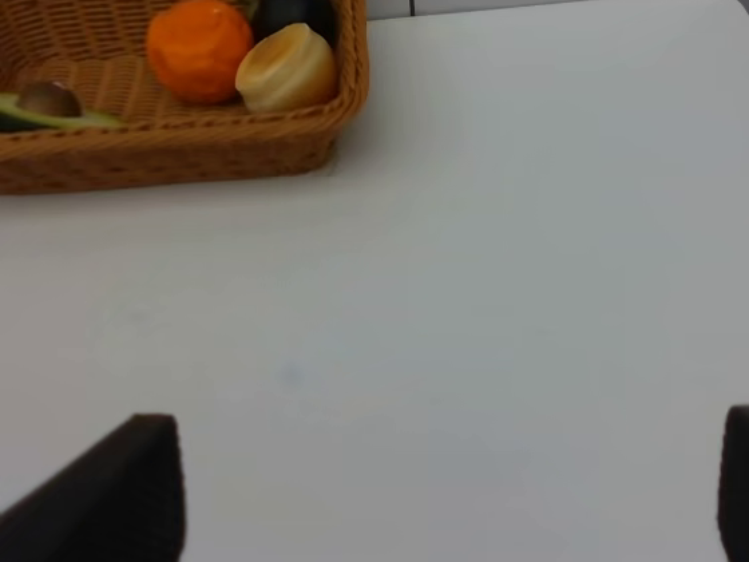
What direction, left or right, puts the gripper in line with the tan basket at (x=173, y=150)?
left

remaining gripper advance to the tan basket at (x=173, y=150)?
0.382 m

